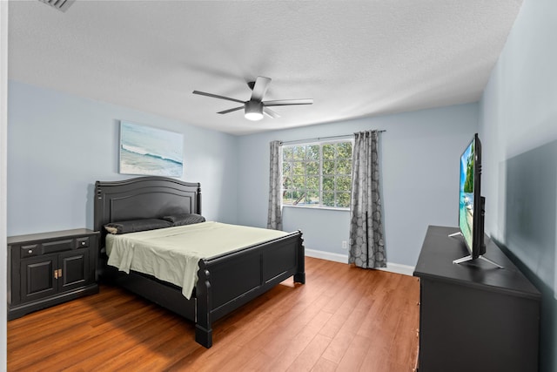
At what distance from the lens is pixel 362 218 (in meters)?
4.10

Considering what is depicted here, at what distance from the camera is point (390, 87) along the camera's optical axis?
9.80 feet

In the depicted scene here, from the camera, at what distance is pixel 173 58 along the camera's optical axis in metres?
2.35

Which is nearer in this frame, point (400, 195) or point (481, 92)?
point (481, 92)

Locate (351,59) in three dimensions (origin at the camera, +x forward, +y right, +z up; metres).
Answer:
(2.34, 0.66, 1.15)

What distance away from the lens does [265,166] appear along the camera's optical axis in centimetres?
540

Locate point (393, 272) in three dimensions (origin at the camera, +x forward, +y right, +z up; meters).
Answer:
(3.94, 1.77, -1.32)

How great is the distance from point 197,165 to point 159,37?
3047 millimetres

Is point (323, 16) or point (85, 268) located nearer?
point (323, 16)

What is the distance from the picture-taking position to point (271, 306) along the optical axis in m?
2.84

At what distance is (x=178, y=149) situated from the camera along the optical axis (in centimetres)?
449

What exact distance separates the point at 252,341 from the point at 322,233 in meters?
2.70

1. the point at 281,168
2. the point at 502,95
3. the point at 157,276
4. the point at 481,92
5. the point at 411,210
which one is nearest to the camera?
the point at 502,95

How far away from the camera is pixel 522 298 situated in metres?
1.04

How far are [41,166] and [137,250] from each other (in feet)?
5.14

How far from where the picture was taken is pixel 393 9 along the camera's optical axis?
66.5 inches

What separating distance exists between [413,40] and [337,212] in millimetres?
2977

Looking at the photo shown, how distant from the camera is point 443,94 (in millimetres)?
3176

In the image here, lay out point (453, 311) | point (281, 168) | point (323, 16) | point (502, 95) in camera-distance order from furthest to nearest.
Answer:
point (281, 168) > point (502, 95) > point (323, 16) > point (453, 311)

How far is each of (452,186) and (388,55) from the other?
2.23 m

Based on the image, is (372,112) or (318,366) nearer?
(318,366)

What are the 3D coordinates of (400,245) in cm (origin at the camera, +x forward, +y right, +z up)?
(392, 187, -90)

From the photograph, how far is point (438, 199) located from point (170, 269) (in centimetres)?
356
